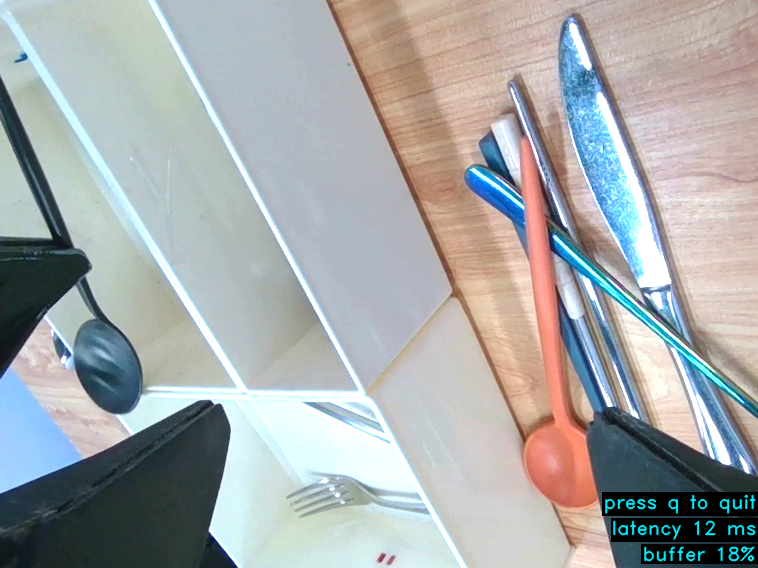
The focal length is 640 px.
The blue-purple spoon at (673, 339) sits 5 inches from the gripper's fingertips.
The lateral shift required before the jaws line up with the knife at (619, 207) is 3 inches right.
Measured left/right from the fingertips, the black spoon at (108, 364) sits 6 inches left.
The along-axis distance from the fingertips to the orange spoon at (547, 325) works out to 3 inches.
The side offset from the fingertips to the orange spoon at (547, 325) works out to 2 inches right.
